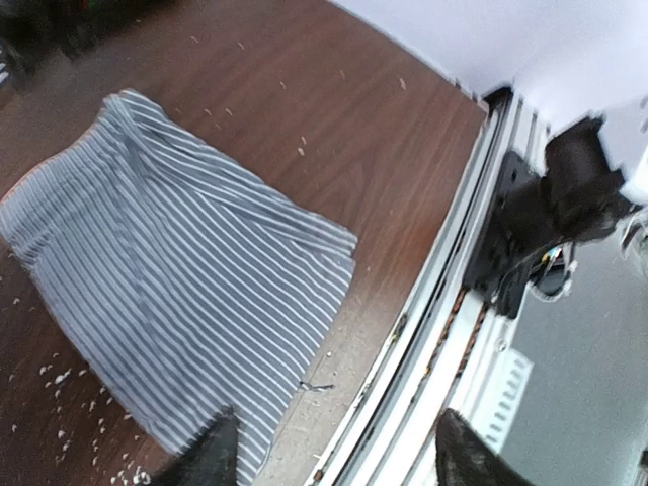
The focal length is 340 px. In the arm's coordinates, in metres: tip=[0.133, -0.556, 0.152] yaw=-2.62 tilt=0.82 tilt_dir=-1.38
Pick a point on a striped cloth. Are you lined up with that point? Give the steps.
Striped cloth: at (196, 288)
Going straight down, the gripper lands at: (275, 392)
Gap right in the image ≈ -0.057 m
Gap up in the image ≈ 0.068 m
Image right, in the arm's axes = (cos(yaw), sin(yaw)) = (cos(-2.62), sin(-2.62)) = (-0.867, -0.498)
Image up, in the arm's axes = (-sin(yaw), cos(yaw)) = (0.498, -0.867)
Move = gap right · image right + gap up · image up = -0.057 · (-0.867, -0.498) + 0.068 · (0.498, -0.867) = (0.083, -0.031) m
Target = tip + move = (0.133, -0.556) + (0.083, -0.031) = (0.216, -0.587) m
Length of the move = √(0.083² + (-0.031)²) = 0.089 m
Lined up (within 0.02 m)? 0.089 ≥ 0.02, so no
